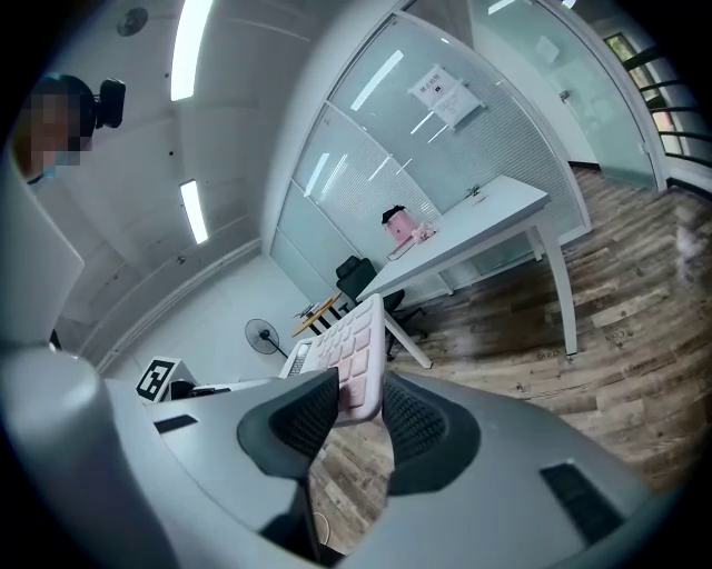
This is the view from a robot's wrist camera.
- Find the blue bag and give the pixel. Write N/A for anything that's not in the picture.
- N/A
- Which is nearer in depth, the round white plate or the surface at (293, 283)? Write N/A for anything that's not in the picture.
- N/A
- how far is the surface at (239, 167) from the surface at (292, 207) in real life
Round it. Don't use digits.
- five feet
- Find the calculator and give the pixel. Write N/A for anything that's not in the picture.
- (350, 343)
